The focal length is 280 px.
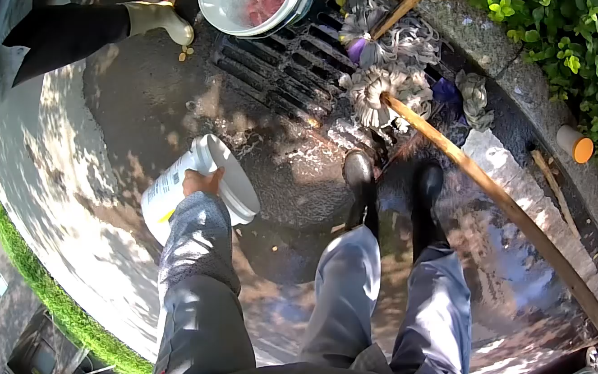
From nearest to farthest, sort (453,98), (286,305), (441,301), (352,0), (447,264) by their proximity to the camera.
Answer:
(441,301)
(447,264)
(352,0)
(453,98)
(286,305)

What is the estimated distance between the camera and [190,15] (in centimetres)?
85.9

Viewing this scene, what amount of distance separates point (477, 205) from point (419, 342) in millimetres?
714

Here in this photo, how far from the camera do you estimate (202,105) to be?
1.019 metres

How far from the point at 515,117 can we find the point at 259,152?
95.4 centimetres

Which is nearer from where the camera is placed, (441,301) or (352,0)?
(441,301)

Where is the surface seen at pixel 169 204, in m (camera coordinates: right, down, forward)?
(-0.332, 0.044, 0.651)

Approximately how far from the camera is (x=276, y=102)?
0.952 metres

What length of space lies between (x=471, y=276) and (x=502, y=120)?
83.4 centimetres

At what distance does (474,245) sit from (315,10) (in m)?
1.159

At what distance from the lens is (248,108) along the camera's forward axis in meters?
0.973

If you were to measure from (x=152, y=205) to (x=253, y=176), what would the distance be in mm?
503

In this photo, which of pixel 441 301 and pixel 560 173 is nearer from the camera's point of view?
pixel 441 301

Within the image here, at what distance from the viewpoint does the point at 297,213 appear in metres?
1.167

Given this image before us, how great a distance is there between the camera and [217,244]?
1.482 ft

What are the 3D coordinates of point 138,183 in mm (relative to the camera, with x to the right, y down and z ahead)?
(-916, -17, 1385)

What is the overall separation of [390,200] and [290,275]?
0.683m

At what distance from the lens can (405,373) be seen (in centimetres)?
43.4

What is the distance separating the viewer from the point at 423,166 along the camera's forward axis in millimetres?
889

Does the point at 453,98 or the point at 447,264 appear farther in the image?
the point at 453,98

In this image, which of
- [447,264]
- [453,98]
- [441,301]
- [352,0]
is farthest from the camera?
[453,98]

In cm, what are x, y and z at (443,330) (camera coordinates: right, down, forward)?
(30.5, 32.2, 49.0)

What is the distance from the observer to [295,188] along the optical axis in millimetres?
1101
